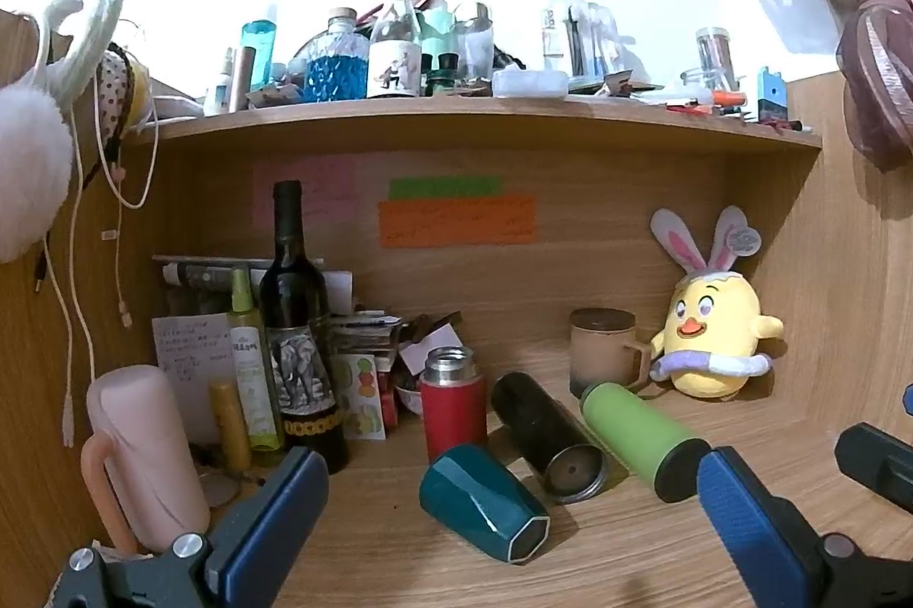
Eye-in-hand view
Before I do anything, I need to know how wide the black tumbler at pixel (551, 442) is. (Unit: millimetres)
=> 60
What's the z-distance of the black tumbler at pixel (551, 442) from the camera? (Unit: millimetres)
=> 389
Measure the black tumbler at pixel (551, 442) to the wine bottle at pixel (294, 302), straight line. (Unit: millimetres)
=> 269
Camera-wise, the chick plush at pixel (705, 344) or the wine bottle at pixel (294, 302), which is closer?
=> wine bottle
